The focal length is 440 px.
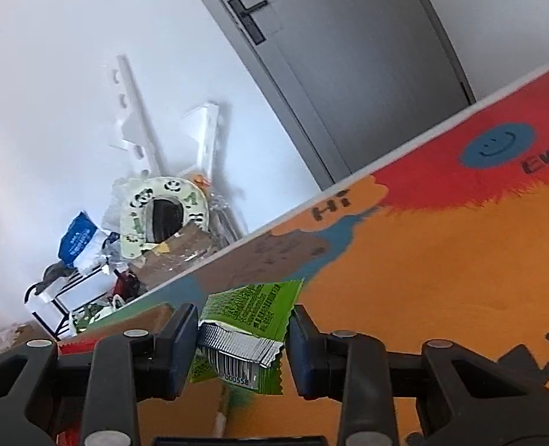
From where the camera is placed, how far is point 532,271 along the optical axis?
0.910 feet

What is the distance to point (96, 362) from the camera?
0.08m

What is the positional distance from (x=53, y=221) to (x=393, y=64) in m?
1.78

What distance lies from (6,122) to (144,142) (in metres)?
0.74

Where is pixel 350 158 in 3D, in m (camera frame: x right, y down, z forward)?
(0.344, -0.288, 1.978)

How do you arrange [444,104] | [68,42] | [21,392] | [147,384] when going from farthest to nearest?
1. [444,104]
2. [68,42]
3. [147,384]
4. [21,392]

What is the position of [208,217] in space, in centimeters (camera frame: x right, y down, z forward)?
(-26.1, -2.4, 176.3)

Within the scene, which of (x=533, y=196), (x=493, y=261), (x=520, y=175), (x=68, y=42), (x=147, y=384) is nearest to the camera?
(x=147, y=384)

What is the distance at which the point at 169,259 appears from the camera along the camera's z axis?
1.76 m

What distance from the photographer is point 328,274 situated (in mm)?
425

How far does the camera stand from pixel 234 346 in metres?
0.12

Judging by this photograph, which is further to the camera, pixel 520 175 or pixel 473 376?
pixel 520 175

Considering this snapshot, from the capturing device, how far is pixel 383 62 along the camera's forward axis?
5.920ft

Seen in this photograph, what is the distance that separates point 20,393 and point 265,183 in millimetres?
1949

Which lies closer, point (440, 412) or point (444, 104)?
point (440, 412)

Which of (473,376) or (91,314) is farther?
(91,314)

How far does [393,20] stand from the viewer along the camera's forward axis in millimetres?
1727

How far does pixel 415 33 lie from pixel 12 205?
83.31 inches

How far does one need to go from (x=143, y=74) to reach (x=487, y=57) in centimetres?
141.0

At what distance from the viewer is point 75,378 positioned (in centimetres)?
8.7

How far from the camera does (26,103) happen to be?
5.864ft

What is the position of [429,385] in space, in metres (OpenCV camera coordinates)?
(0.032, 0.033, 0.082)

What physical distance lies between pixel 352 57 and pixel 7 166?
171.8cm
